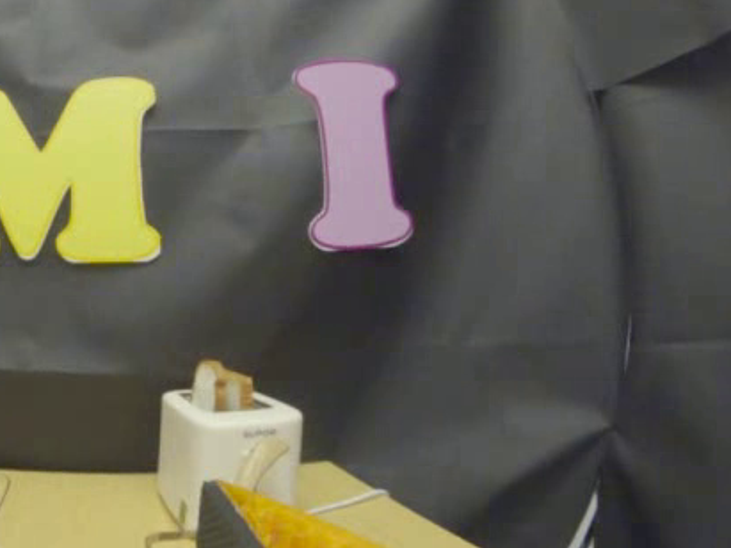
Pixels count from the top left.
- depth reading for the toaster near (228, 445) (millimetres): 538
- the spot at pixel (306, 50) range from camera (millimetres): 847
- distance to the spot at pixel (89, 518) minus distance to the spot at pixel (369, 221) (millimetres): -270
